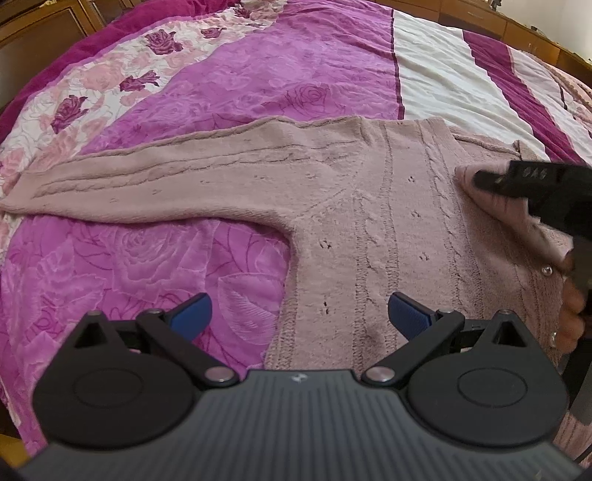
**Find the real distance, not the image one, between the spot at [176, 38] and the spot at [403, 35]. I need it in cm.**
The spot at [403, 35] lies at a distance from the spot at [176, 38] of about 66.0 centimeters.

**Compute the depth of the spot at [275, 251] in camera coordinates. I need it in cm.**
The estimated depth of the spot at [275, 251] from the camera is 19.7 centimeters.

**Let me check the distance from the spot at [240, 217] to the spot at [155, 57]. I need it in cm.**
As the crow flies, the spot at [240, 217] to the spot at [155, 57] is 57.6 centimeters.

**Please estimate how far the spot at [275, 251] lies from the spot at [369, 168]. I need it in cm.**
From the spot at [275, 251] to the spot at [369, 168] it is 13.3 centimeters.

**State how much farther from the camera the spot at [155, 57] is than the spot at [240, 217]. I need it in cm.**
In this image, the spot at [155, 57] is behind the spot at [240, 217] by roughly 29.0 centimeters.

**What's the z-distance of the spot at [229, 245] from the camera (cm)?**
The z-distance from the camera to the spot at [229, 245] is 19.1 centimeters.

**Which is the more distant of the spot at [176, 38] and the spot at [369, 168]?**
Checking the spot at [176, 38] against the spot at [369, 168], the farther from the camera turns out to be the spot at [176, 38].

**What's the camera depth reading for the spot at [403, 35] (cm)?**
The camera's distance to the spot at [403, 35] comes out to 63.4 centimeters.

